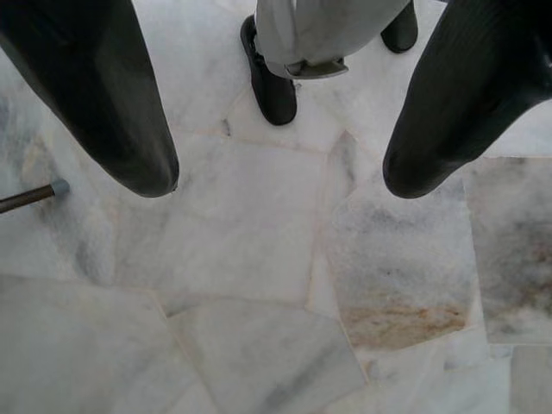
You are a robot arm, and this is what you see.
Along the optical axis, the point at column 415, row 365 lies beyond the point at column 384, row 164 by 61.7 cm.
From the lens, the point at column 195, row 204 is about 64.7 cm away.
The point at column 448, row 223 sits 69.3 cm from the camera.
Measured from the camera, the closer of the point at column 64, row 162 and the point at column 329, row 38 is the point at column 329, row 38.
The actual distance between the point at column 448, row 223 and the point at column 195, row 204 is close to 49.3 cm.
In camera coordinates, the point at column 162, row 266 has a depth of 66.2 cm.
